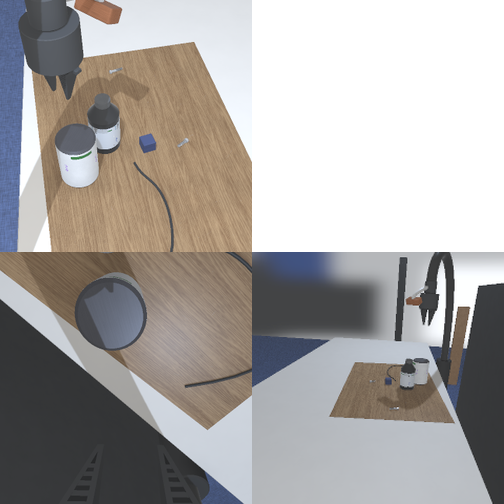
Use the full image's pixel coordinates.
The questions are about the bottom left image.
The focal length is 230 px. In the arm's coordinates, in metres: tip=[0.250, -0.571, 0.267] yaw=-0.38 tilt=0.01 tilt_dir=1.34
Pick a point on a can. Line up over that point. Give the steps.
Can: pixel (111, 311)
Spot straight below the gripper: (132, 324)
Gap right in the picture ~ -0.021 m
Gap up in the picture ~ 0.039 m
Picture right, in the arm's axes = (cos(yaw), sin(yaw)) = (cos(-0.38), sin(-0.38)) = (0.929, -0.371)
Picture up, in the arm's axes = (-sin(yaw), cos(yaw)) = (0.371, 0.929)
Move = gap right * picture right + gap up * picture up = -0.021 * (0.929, -0.371) + 0.039 * (0.371, 0.929) = (-0.005, 0.044) m
Goal = tip + move = (0.250, -0.571) + (-0.005, 0.044) = (0.245, -0.527) m
Length of the move = sqrt((-0.005)**2 + 0.044**2) = 0.044 m
Lined up before moving (within 0.02 m)? 0.044 >= 0.02, so no
